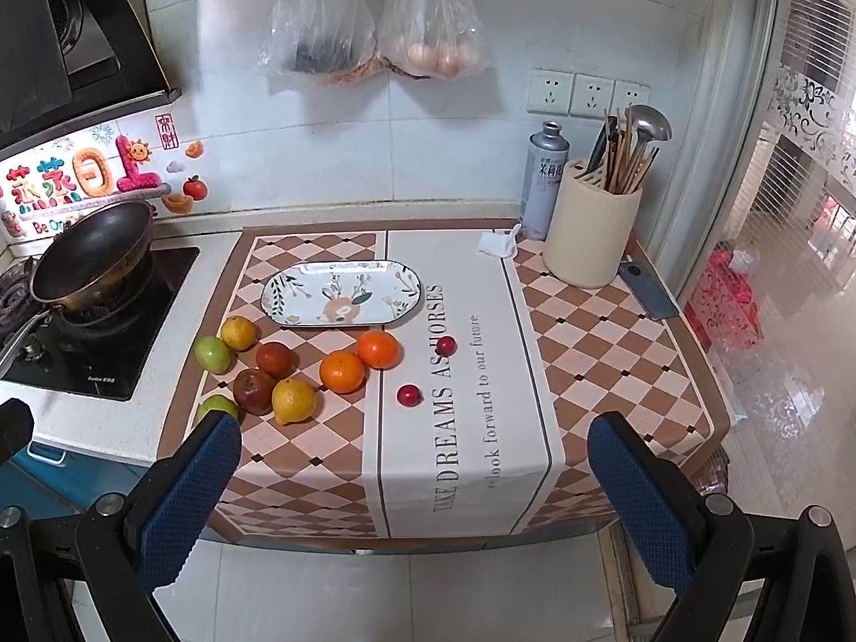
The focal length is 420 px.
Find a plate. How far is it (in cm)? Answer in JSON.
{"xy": [342, 292], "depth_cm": 73.0}
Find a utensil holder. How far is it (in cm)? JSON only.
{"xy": [591, 231], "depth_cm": 65.9}
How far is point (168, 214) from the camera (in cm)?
86.1
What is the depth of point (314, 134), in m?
0.759
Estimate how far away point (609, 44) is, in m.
0.625
